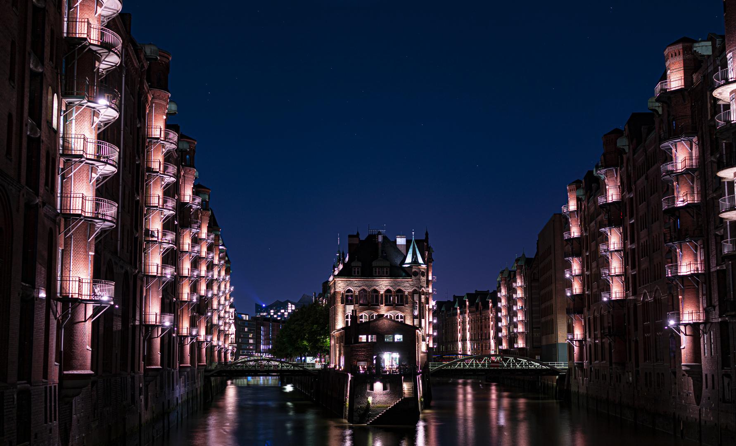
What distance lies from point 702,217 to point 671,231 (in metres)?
5.88

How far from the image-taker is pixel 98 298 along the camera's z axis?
37.5 meters

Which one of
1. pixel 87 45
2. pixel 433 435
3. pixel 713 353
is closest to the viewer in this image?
pixel 87 45

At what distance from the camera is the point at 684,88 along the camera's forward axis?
56969 mm

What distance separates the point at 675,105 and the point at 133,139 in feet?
122

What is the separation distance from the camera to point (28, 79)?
3041cm

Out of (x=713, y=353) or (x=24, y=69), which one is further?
(x=713, y=353)

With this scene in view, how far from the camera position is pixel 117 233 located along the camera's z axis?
157ft

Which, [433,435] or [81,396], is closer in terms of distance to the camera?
[81,396]

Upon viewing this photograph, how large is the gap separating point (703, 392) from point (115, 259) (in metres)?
38.7

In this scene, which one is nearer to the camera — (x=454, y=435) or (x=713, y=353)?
(x=713, y=353)

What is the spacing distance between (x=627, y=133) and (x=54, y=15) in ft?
187

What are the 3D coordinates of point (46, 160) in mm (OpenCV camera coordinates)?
(-12961, -2509, 32969)

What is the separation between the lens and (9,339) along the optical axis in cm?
2833

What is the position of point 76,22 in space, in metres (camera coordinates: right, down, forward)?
(-12.70, -8.71, 35.56)

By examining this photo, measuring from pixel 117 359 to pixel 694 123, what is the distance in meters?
40.7

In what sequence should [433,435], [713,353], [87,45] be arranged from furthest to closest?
[433,435] → [713,353] → [87,45]

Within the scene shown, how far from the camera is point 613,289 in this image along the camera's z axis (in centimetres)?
7888

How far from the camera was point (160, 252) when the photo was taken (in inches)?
2442

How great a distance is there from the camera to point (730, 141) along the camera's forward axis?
160 ft

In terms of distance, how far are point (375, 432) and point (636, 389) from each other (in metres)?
23.3

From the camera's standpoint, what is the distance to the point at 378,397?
74938mm

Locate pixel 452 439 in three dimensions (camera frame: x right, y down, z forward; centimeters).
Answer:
(672, 1716, 6469)
